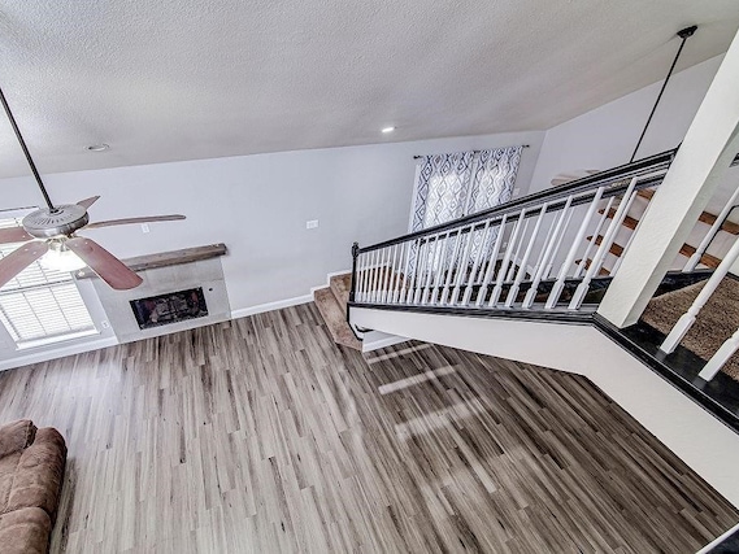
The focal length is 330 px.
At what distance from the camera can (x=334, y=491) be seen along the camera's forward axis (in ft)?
10.1

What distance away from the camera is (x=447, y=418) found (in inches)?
148

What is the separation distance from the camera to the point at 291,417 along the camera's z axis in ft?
12.0

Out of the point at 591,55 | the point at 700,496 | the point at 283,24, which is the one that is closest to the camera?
the point at 283,24

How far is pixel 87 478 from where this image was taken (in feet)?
9.94

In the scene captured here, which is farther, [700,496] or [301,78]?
[700,496]

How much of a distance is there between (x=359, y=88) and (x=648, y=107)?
3.88 metres

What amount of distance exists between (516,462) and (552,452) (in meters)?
0.43

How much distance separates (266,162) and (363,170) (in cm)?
134

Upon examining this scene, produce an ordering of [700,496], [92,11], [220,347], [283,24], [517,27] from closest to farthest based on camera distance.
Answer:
[92,11], [283,24], [517,27], [700,496], [220,347]

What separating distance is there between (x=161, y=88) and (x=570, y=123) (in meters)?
5.50

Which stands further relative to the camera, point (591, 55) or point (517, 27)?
point (591, 55)

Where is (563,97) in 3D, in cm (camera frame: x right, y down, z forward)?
(214, -199, 382)

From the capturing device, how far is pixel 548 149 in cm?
568

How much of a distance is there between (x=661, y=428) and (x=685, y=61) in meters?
3.88

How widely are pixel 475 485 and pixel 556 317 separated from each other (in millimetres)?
2255

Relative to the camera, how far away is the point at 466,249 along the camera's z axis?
2291 mm

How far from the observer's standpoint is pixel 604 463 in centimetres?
345

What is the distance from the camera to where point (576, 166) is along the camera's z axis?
17.3 feet

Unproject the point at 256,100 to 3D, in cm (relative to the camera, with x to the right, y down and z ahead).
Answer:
(-82, -127, 235)

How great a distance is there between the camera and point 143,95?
78.6 inches

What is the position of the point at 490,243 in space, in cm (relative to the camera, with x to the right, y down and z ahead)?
(223, -63, 634)

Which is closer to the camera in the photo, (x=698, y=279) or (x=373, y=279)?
(x=698, y=279)
